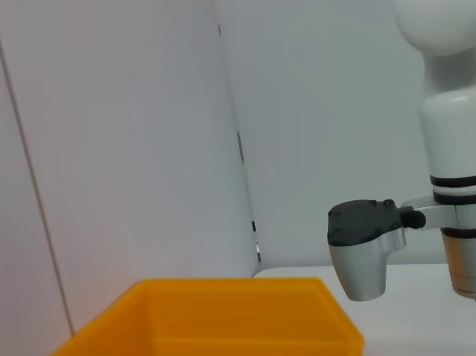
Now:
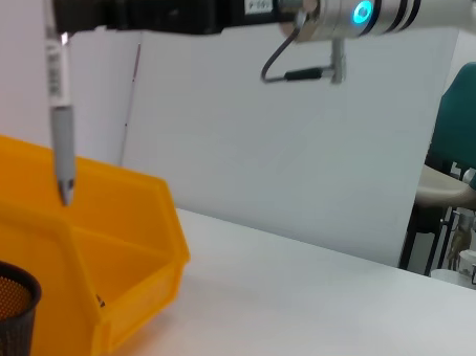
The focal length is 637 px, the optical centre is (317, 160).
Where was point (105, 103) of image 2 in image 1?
[227, 197]
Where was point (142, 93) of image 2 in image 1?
[253, 173]
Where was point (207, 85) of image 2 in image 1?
[308, 147]
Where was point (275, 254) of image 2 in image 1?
[429, 288]
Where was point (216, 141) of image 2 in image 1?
[334, 195]
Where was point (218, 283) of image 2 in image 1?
[391, 340]
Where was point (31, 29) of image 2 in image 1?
[153, 172]
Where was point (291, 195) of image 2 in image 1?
hidden
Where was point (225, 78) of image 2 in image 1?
[323, 135]
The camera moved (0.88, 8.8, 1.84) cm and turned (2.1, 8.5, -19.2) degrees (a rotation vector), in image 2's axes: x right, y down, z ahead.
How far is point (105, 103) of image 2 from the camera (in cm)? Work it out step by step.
Same point in image 1: (227, 197)
Lens distortion: small
Without the rotation = (227, 197) rotated by (-2.1, -8.5, 19.2) degrees = (118, 173)
Parallax in y = 173 - 103 = 70 px
Pixels from centre = 173 - 160 = 13 px
Depth = (focal length * move down - pixels from centre * move ahead) / parallax = (637 * 8.8 - 13 * 1.84) / 70 = (5605.6 - 23.92) / 70 = 5581.68 / 70 = 79.7 cm
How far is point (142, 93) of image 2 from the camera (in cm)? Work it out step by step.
Same point in image 1: (253, 173)
Lens distortion: small
Without the rotation = (253, 173) rotated by (-2.1, -8.5, 19.2) degrees = (152, 158)
Parallax in y = 158 - 93 = 65 px
Pixels from centre = 158 - 160 = -2 px
Depth = (focal length * move down - pixels from centre * move ahead) / parallax = (637 * 8.8 - (-2) * 1.84) / 65 = (5605.6 - (-3.68)) / 65 = 5609.28 / 65 = 86.3 cm
